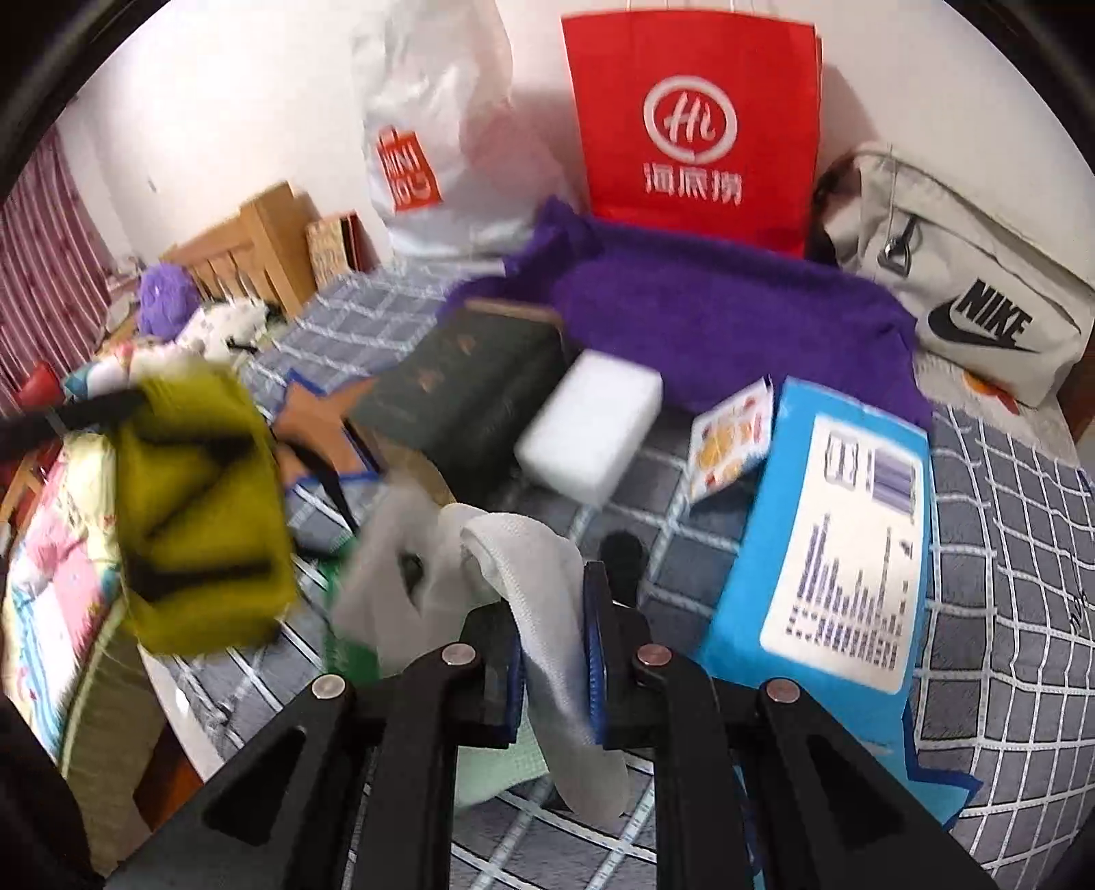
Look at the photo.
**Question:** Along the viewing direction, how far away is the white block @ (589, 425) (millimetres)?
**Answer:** Around 217 mm.

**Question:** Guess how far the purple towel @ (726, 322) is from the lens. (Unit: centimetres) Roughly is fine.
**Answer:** I'd estimate 31 cm.

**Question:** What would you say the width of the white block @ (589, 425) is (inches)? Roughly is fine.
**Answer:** Probably around 2 in.

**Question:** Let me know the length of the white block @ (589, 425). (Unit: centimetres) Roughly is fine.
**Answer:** Maybe 8 cm.

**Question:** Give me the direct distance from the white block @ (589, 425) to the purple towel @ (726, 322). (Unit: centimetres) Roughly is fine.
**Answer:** I get 18 cm.

